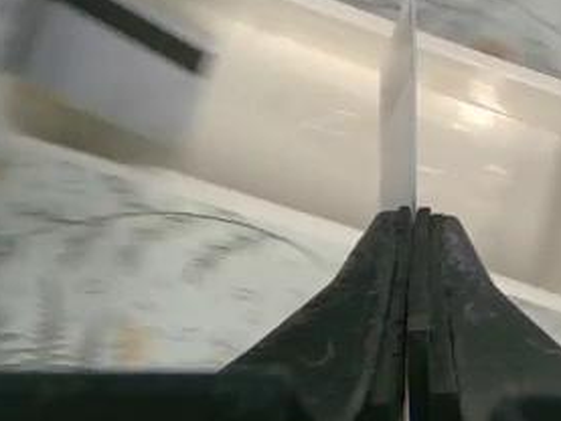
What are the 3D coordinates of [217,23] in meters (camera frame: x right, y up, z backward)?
(-0.028, 0.089, -0.415)

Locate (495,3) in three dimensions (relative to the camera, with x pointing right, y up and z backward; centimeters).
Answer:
(11.1, 10.7, -43.3)

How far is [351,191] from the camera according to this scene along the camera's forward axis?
41.6 cm

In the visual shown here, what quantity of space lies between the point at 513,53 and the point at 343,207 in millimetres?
121

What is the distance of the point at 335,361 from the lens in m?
0.08

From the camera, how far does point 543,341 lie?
0.09 m

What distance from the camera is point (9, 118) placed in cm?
35.6

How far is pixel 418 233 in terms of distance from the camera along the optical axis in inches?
5.05

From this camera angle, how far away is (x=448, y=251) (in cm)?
11.8

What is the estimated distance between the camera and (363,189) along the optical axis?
416 mm

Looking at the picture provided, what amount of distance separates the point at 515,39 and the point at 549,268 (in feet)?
0.39

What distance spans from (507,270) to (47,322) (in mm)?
211

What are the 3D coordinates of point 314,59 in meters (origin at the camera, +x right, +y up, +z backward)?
(0.018, 0.072, -0.417)

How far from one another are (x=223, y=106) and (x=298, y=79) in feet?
0.12

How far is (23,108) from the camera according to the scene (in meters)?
0.36

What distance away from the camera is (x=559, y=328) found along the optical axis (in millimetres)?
425
